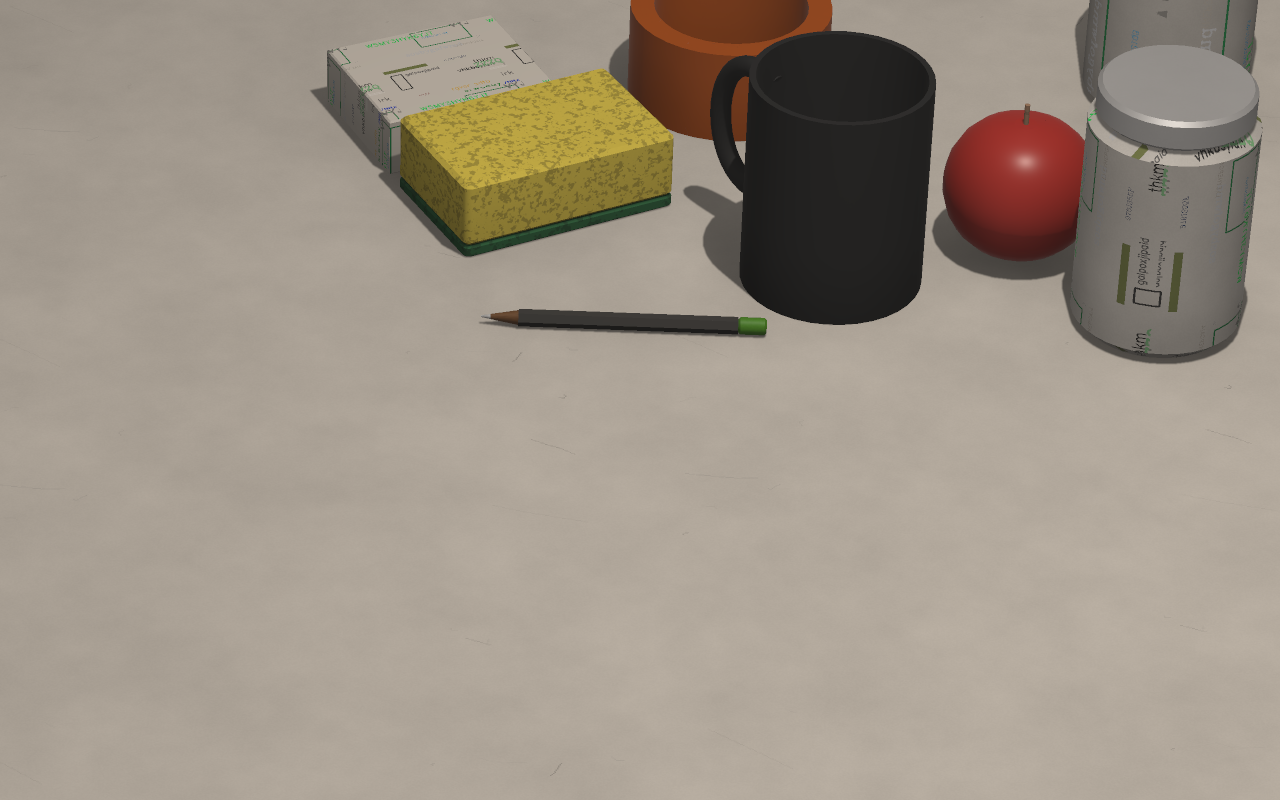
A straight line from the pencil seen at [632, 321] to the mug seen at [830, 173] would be 0.4 ft long.
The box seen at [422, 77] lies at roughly 7.9 ft from the camera.
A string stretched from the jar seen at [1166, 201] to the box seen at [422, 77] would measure 1.3 ft.
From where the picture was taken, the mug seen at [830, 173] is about 7.4 ft away.
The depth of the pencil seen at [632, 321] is 7.5 ft.
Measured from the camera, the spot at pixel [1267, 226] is 7.8 ft away.
